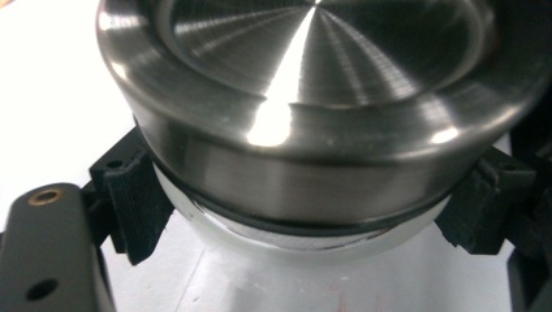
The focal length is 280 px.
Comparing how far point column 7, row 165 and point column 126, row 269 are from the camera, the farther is point column 7, row 165.
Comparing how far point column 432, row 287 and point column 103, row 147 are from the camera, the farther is point column 103, row 147.
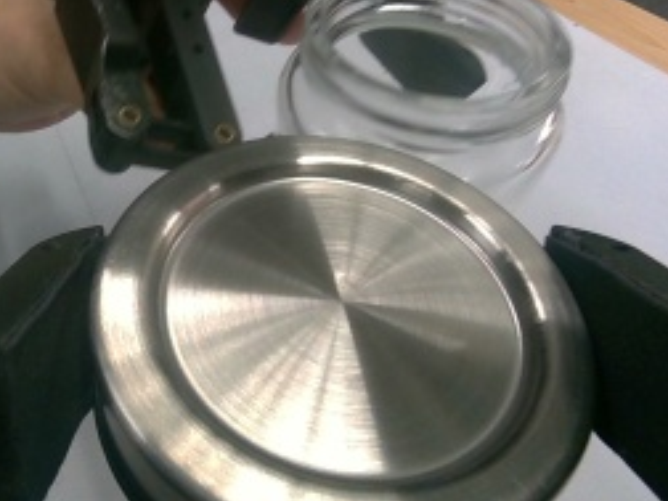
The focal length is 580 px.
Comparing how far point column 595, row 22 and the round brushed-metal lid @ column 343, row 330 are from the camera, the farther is point column 595, row 22.
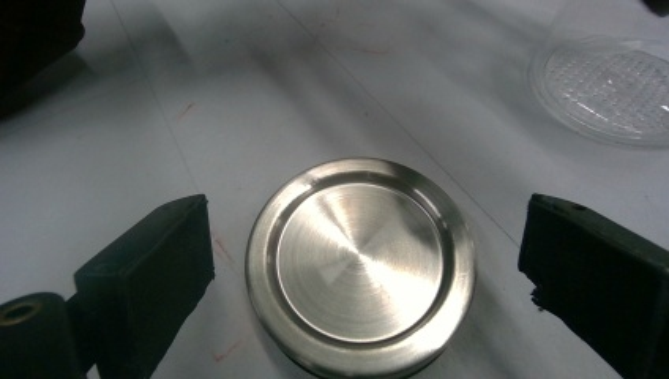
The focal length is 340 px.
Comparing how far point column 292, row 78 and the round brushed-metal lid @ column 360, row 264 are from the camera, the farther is point column 292, row 78.
